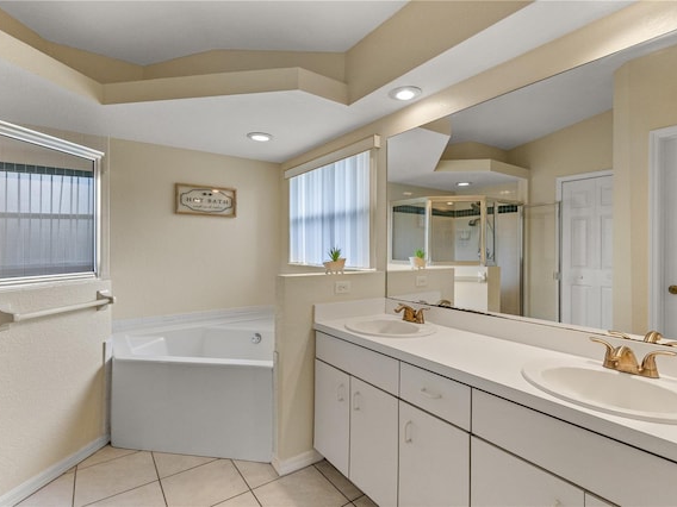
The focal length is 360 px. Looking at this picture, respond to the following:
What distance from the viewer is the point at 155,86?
2200mm

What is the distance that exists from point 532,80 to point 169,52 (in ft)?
7.82

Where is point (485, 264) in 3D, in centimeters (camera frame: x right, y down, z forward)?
(76, 6, 182)

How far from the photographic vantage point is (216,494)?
6.08 feet

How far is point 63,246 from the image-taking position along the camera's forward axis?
213 cm

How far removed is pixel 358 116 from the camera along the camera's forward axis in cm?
238

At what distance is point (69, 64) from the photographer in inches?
97.6

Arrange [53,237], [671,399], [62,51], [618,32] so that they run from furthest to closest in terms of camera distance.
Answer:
[62,51]
[53,237]
[618,32]
[671,399]

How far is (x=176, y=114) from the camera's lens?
2410 mm

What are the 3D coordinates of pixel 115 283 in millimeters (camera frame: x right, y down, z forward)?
(-1770, 241, 2869)

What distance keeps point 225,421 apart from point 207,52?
2.50 metres

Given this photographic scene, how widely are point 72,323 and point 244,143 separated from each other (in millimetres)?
1769

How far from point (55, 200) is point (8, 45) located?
78cm

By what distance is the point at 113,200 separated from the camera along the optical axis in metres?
2.85

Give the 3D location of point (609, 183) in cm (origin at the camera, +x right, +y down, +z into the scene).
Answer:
(104, -27, 136)

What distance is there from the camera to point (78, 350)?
7.04 ft

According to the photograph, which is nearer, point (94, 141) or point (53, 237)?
point (53, 237)

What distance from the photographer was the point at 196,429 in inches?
86.4

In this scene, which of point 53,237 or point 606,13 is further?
point 53,237

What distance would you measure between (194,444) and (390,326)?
1397 millimetres

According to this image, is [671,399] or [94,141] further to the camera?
[94,141]

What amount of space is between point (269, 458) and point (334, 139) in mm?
2262

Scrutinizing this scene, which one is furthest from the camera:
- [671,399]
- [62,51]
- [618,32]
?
[62,51]
